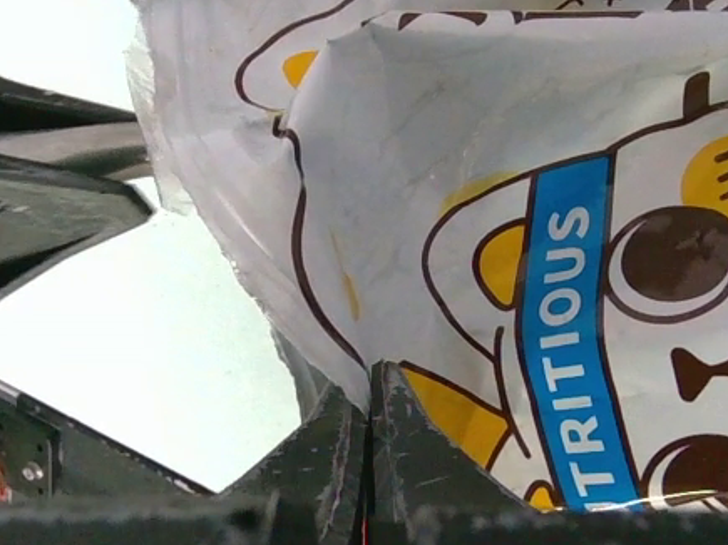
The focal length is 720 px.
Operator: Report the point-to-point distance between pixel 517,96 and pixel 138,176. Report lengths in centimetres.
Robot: Best guess: 11.1 cm.
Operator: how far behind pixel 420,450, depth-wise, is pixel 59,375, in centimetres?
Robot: Just about 40.1 cm.
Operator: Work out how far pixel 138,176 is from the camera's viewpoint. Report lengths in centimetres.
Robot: The depth is 21.1 cm.
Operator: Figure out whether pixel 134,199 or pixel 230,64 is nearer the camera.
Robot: Pixel 230,64 is the nearer one.
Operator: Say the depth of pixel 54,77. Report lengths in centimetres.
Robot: I'd say 41.8 cm.
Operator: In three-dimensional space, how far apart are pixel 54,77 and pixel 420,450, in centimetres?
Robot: I get 39.7 cm.
